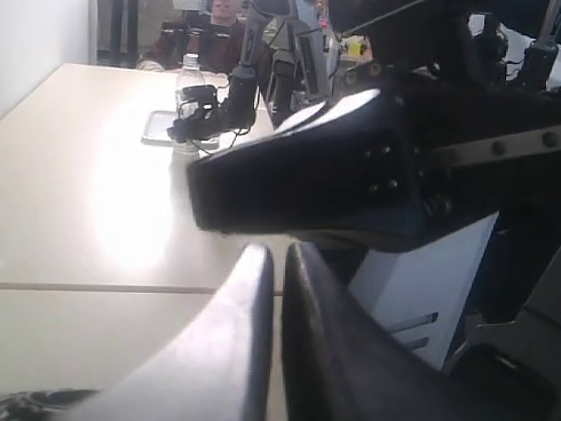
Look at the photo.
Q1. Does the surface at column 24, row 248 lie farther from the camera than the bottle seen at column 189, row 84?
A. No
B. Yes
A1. A

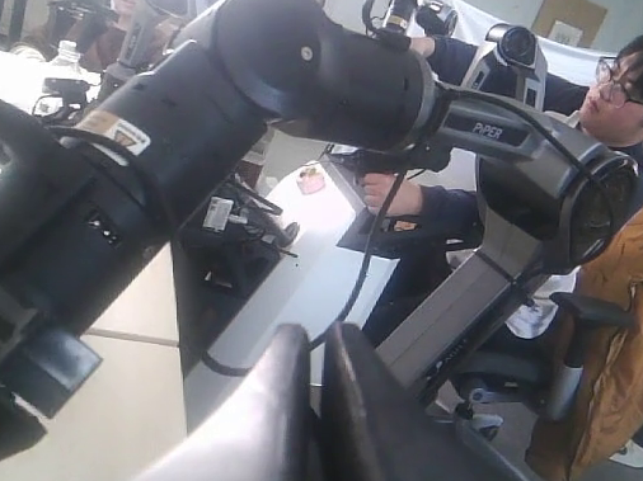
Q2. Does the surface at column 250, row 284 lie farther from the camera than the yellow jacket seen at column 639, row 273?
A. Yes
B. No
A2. B

